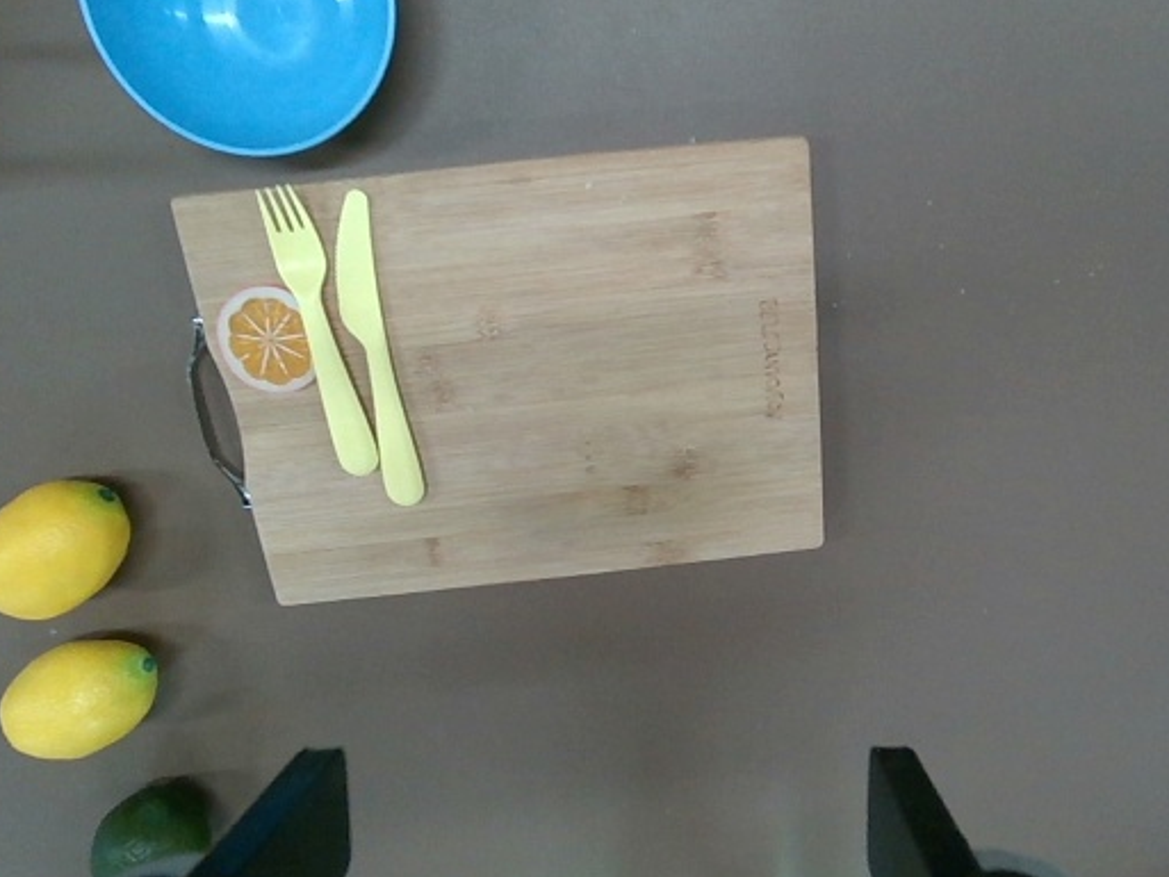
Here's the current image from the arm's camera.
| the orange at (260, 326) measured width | 1.8 inches |
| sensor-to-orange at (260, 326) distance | 18.2 inches |
